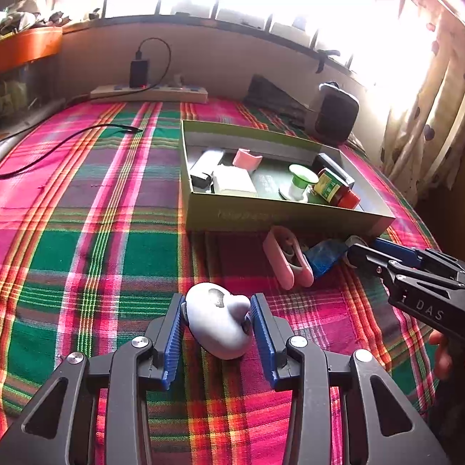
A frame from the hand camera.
1. A helper must lay a rope straight from the camera to one object. Which requires the shortest rope, the pink clip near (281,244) or the white panda-faced toy?
the white panda-faced toy
2. Looking from the bottom of the picture upward, is the white panda-faced toy seen later than the pink clip?
no
